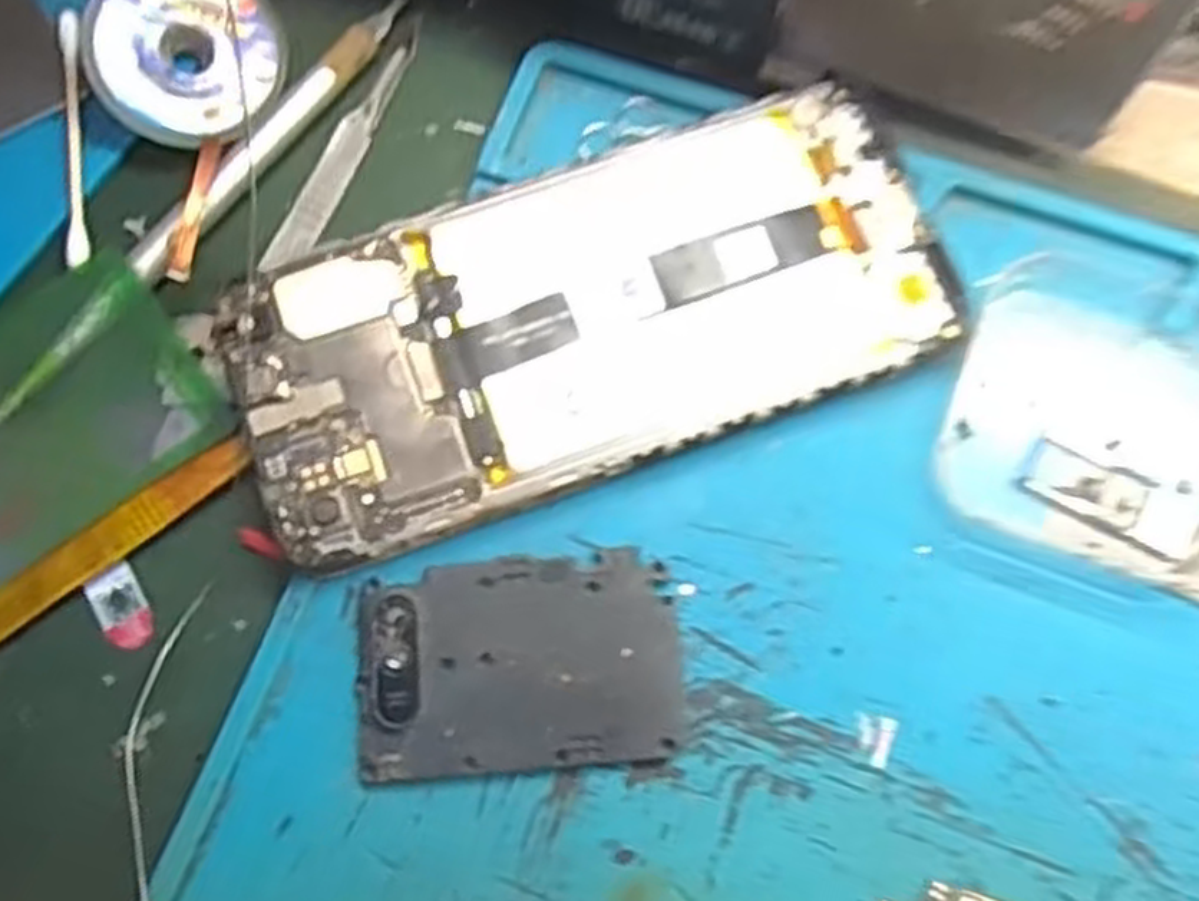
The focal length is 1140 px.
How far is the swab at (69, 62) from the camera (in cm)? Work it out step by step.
Edge pixels: (69, 9), (78, 268)
True size across the view ≈ 6.3 cm
Size in the image = √((78 − 69)² + (268 − 9)²) = 259 px
Depth = focal length × true size / size in the image = 1140 × 6.3 / 259 = 27.7 cm
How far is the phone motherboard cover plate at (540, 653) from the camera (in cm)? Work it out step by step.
Edge pixels: (355, 680), (681, 653)
True size across the view ≈ 6.9 cm
Size in the image = √((681 − 355)² + (680 − 653)²) = 327 px
Depth = focal length × true size / size in the image = 1140 × 6.9 / 327 = 24.1 cm
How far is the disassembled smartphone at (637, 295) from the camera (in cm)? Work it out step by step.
Edge pixels: (247, 447), (917, 200)
True size across the view ≈ 16.2 cm
Size in the image = √((917 − 247)² + (447 − 200)²) = 714 px
Depth = focal length × true size / size in the image = 1140 × 16.2 / 714 = 25.9 cm
